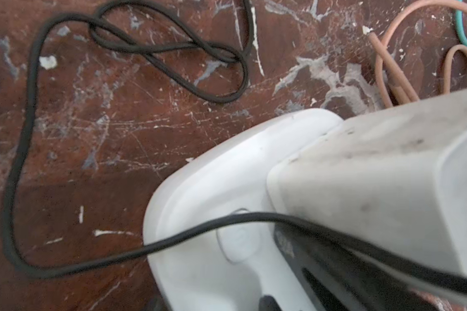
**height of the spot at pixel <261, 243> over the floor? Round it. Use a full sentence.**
Measured up from the floor, the spot at pixel <261, 243> is at 0.03 m.

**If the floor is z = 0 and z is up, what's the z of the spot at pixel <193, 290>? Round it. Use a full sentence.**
Measured up from the floor, the spot at pixel <193, 290> is at 0.03 m.

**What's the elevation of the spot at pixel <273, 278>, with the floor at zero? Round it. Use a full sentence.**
Relative to the floor, the height of the spot at pixel <273, 278> is 0.03 m.

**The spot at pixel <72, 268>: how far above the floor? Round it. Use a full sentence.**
Relative to the floor, the height of the spot at pixel <72, 268> is 0.00 m.

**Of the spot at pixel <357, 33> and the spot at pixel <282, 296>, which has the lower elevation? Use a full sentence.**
Of the spot at pixel <357, 33> and the spot at pixel <282, 296>, the spot at pixel <357, 33> is lower.

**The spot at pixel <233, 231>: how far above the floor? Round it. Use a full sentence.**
Relative to the floor, the height of the spot at pixel <233, 231> is 0.03 m.

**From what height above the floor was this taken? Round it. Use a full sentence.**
The camera is 0.12 m above the floor.

